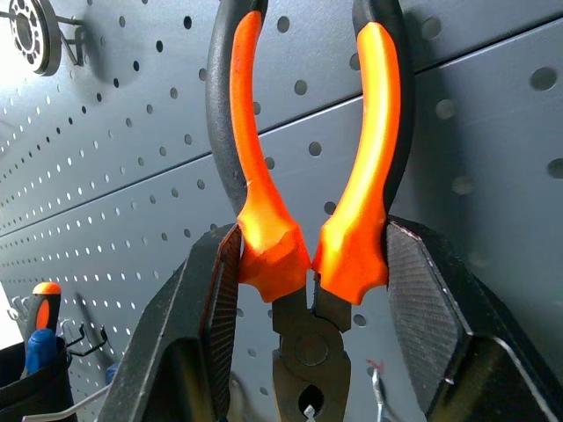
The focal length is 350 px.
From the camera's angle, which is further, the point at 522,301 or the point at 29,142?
the point at 29,142

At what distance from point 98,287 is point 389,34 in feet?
0.975

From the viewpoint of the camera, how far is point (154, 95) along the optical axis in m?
0.183

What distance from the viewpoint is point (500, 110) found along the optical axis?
97mm

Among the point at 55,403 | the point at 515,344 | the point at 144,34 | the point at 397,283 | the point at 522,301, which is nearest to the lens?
the point at 515,344

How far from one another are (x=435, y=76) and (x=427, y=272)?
0.210 feet

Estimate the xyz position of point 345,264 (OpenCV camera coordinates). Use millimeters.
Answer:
(17, 13, 85)

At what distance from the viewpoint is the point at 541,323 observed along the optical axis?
10.9 centimetres

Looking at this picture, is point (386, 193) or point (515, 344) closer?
point (515, 344)

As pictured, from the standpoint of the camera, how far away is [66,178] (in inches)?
10.92

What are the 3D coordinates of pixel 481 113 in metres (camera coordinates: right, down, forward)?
(0.059, -0.028, 0.100)

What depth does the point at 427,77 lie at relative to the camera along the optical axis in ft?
0.338

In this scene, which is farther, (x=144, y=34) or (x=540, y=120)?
(x=144, y=34)

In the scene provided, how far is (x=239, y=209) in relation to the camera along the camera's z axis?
0.086m

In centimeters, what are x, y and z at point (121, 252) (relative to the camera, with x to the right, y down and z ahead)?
(-11.3, 3.1, 25.3)

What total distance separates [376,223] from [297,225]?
0.064 feet

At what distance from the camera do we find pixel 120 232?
24.7 cm

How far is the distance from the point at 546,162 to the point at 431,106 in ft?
0.113

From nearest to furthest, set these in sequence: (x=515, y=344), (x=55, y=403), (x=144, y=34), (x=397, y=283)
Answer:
(x=515, y=344) → (x=397, y=283) → (x=144, y=34) → (x=55, y=403)

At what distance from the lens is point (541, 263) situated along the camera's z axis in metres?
0.104

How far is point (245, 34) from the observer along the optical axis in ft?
0.281

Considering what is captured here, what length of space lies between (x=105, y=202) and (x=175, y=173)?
0.090 m

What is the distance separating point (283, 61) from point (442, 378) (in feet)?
0.385
